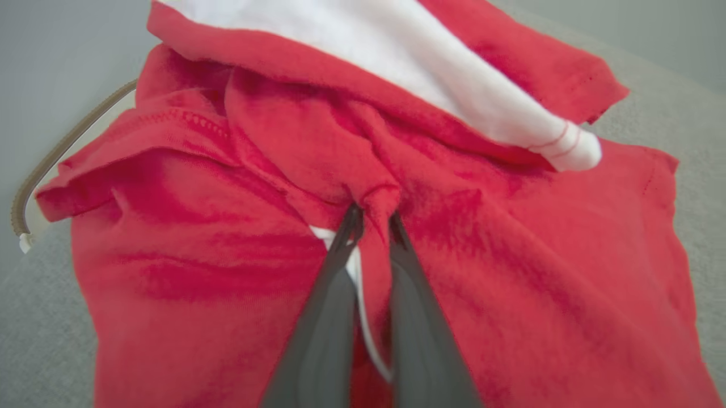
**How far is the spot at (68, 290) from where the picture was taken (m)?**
0.119 m

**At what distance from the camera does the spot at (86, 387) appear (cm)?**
10.3 cm

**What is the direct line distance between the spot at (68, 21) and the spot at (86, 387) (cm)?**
46.8 cm

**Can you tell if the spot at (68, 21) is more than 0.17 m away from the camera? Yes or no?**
Yes

